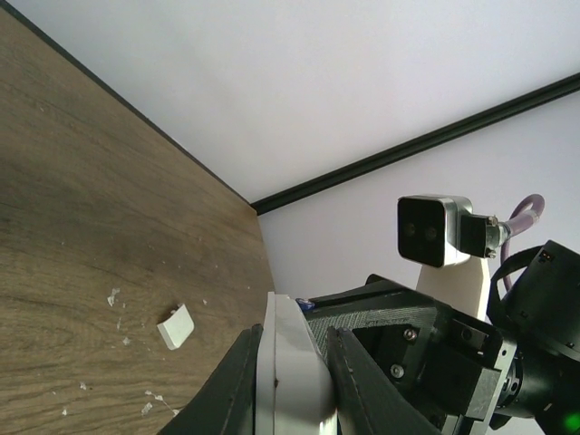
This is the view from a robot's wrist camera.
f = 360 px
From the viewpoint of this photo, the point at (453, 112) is eighty-two centimetres away.
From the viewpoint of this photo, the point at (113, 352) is thirty-three centimetres away.
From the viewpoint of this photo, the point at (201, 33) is forty-eight centimetres away.
